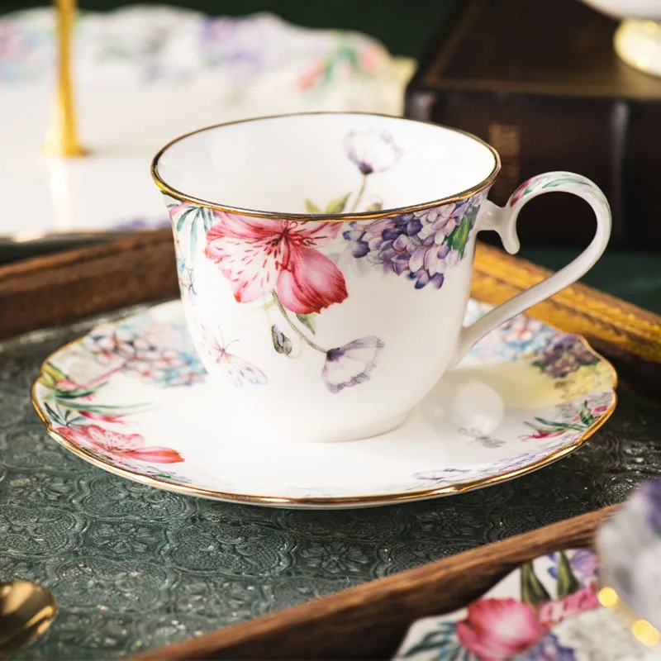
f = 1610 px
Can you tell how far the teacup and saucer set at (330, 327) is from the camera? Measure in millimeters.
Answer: approximately 407 mm
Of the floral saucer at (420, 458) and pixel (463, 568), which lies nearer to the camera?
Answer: pixel (463, 568)
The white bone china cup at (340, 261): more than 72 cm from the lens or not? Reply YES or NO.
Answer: NO
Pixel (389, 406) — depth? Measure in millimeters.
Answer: approximately 421 mm
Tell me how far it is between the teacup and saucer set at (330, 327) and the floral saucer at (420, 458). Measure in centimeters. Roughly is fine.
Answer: approximately 4 cm
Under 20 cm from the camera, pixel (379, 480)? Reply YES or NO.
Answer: NO
